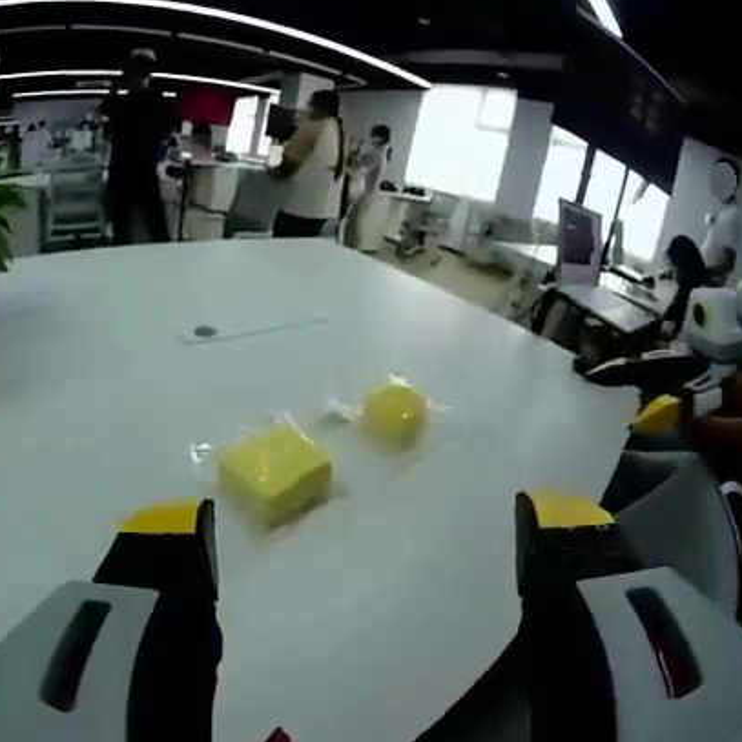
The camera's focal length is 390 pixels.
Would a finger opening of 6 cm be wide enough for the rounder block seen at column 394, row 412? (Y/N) N
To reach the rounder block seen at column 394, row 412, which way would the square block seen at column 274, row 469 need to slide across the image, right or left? right
